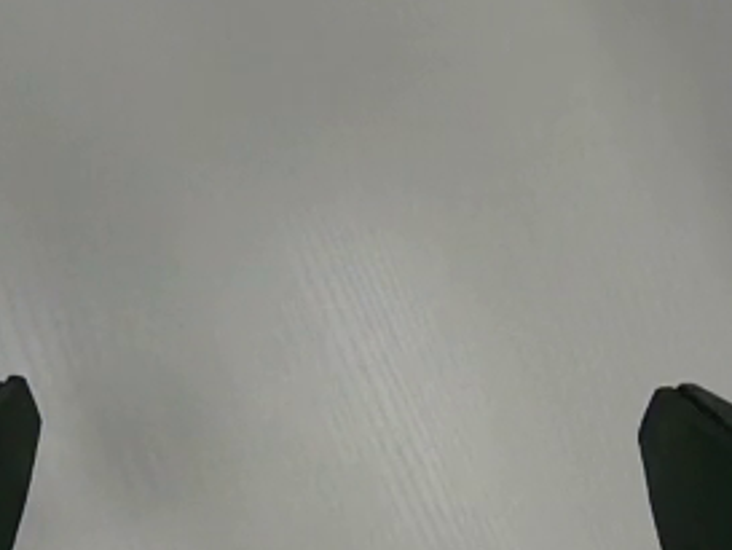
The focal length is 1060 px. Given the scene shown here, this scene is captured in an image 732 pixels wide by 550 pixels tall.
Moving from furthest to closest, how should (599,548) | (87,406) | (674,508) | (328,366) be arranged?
1. (599,548)
2. (328,366)
3. (87,406)
4. (674,508)

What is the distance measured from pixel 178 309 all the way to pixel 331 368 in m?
0.055

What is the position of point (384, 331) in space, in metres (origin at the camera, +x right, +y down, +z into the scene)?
(0.006, 0.019, 0.359)

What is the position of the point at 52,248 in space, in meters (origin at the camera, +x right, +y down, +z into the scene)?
(-0.096, -0.008, 0.323)

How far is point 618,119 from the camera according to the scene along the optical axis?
15.88 inches

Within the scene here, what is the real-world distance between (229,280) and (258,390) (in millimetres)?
37

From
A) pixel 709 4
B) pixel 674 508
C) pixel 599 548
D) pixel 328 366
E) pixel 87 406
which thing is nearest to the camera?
pixel 674 508

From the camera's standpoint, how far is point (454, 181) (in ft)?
1.229

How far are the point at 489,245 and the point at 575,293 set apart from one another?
0.039 meters

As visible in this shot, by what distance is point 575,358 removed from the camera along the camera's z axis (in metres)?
0.385

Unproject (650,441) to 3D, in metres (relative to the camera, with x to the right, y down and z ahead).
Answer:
(0.043, 0.025, 0.161)

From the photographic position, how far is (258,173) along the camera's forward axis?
34.9cm

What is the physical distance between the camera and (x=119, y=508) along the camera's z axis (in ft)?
1.055

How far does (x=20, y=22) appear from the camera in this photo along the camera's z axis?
1.070 feet

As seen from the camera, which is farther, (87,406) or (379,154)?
(379,154)

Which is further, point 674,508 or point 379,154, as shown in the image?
point 379,154

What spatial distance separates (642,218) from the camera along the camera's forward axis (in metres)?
0.403

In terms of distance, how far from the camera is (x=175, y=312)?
33.4cm

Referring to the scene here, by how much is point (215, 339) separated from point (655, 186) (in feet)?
0.597

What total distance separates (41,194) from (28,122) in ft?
0.075

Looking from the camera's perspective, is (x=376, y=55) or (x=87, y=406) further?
(x=376, y=55)

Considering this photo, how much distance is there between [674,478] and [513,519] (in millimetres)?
224

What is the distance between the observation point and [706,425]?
0.138 meters
